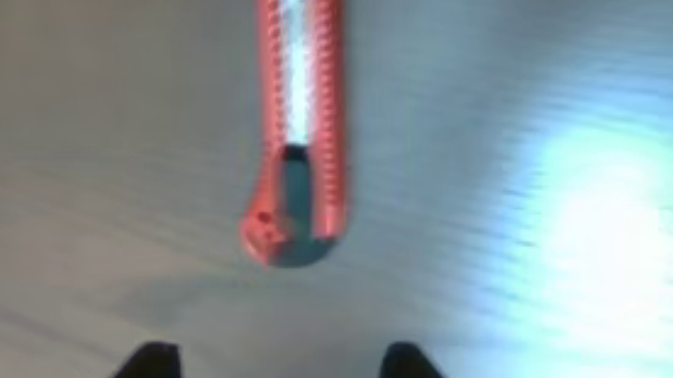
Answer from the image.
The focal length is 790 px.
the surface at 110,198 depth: 31.9cm.
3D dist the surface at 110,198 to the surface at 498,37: 17.1cm.
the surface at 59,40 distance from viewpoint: 28.2cm.
